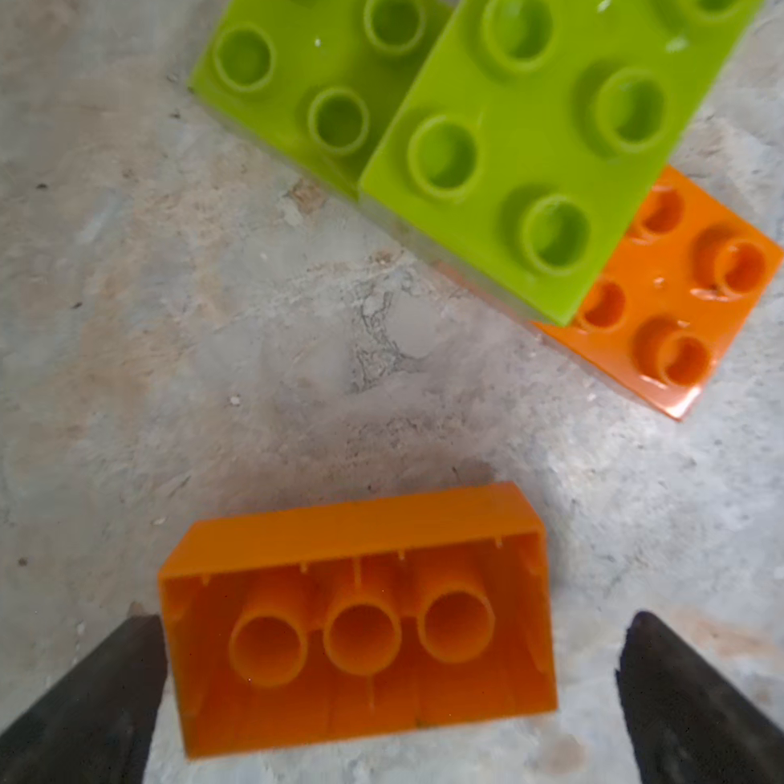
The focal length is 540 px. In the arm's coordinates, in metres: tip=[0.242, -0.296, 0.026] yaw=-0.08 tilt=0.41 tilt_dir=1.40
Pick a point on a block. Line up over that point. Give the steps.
Block: at (347, 619)
Spot straight below the gripper: (393, 631)
Error right in the picture: about -0.007 m
Error up in the picture: about 0.004 m
Picture right, in the arm's axes = (cos(yaw), sin(yaw)) = (cos(-0.08), sin(-0.08)) = (0.997, -0.080)
Picture up, in the arm's axes = (-sin(yaw), cos(yaw)) = (0.080, 0.997)
Move = error right * picture right + error up * picture up = -0.007 * (0.997, -0.080) + 0.004 * (0.080, 0.997) = (-0.007, 0.005) m
New position = tip + move = (0.242, -0.296) + (-0.007, 0.005) = (0.235, -0.291) m
Distance to move = sqrt((-0.007)^2 + 0.005^2) = 0.009 m
Lined up before the move (within 0.02 m)? 0.009 < 0.02, so yes
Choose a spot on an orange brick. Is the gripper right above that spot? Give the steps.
Orange brick: at (689, 271)
Spot straight below the gripper: (393, 631)
Error right in the picture: about 0.055 m
Error up in the picture: about 0.059 m
Picture right, in the arm's axes = (cos(yaw), sin(yaw)) = (cos(-0.08), sin(-0.08)) = (0.997, -0.080)
Picture up, in the arm's axes = (-sin(yaw), cos(yaw)) = (0.080, 0.997)
Move = error right * picture right + error up * picture up = 0.055 * (0.997, -0.080) + 0.059 * (0.080, 0.997) = (0.060, 0.054) m
New position = tip + move = (0.242, -0.296) + (0.060, 0.054) = (0.302, -0.242) m
Distance to move = sqrt(0.060^2 + 0.054^2) = 0.081 m
Lined up (within 0.02 m)? 0.081 >= 0.02, so no
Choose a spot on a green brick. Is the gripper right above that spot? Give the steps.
Green brick: at (326, 34)
Spot straight below the gripper: (393, 631)
Error right in the picture: about -0.011 m
Error up in the picture: about 0.094 m
Picture right, in the arm's axes = (cos(yaw), sin(yaw)) = (cos(-0.08), sin(-0.08)) = (0.997, -0.080)
Picture up, in the arm's axes = (-sin(yaw), cos(yaw)) = (0.080, 0.997)
Move = error right * picture right + error up * picture up = -0.011 * (0.997, -0.080) + 0.094 * (0.080, 0.997) = (-0.003, 0.095) m
New position = tip + move = (0.242, -0.296) + (-0.003, 0.095) = (0.239, -0.201) m
Distance to move = sqrt((-0.003)^2 + 0.095^2) = 0.095 m
Lined up (within 0.02 m)? 0.095 >= 0.02, so no
